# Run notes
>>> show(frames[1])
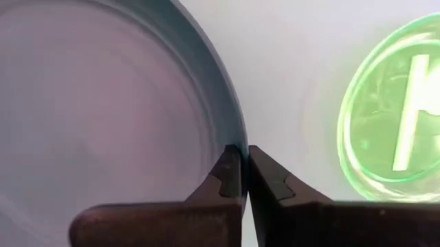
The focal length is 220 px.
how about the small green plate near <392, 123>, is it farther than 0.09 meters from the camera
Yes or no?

Yes

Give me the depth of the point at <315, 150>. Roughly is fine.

About 0.18 meters

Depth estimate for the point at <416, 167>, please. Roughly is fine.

About 0.20 meters

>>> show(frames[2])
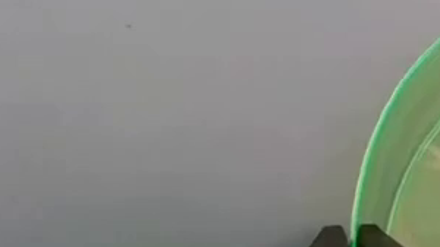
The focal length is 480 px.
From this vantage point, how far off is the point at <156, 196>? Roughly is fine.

About 0.10 meters

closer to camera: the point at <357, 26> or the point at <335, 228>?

The point at <335, 228>

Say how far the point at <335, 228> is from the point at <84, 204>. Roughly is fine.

About 0.05 meters

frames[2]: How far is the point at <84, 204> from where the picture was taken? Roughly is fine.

About 0.10 meters

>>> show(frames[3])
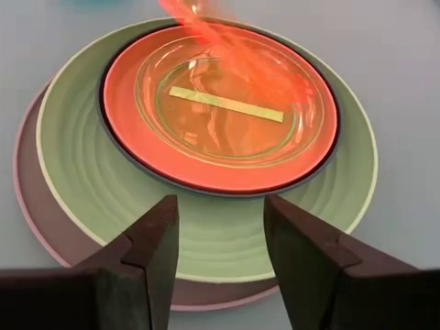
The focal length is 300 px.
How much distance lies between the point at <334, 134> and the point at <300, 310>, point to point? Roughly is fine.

About 0.18 meters

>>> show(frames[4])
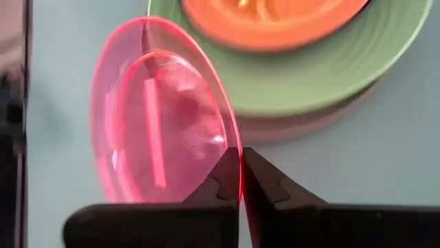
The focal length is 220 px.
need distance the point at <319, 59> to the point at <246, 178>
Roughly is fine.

About 0.17 meters

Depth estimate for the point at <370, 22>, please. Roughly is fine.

About 0.20 meters

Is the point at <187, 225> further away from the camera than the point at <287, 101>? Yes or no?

No

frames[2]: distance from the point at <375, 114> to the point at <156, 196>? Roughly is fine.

About 0.06 meters

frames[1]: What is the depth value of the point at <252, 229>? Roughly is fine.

About 0.19 meters

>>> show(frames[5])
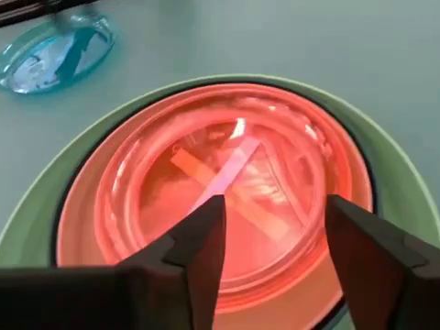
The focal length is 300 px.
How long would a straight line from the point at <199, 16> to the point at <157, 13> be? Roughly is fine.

About 0.06 meters

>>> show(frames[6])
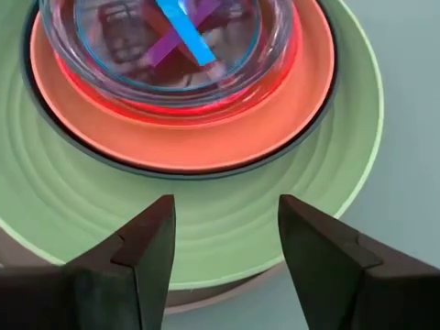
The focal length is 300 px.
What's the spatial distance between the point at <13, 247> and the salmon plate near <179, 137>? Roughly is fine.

About 0.11 meters

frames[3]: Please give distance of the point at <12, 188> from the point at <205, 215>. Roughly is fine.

About 0.15 meters

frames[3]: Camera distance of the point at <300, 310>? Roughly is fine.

About 0.08 meters

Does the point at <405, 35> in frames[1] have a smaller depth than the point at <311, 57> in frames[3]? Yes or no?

Yes

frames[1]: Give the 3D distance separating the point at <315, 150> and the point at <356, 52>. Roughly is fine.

About 0.08 meters

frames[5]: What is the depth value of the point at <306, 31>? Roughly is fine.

About 0.32 meters

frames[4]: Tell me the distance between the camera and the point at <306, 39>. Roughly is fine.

About 0.18 meters

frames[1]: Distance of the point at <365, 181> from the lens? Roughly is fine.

About 0.20 meters

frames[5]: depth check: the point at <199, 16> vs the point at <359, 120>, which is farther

The point at <199, 16>

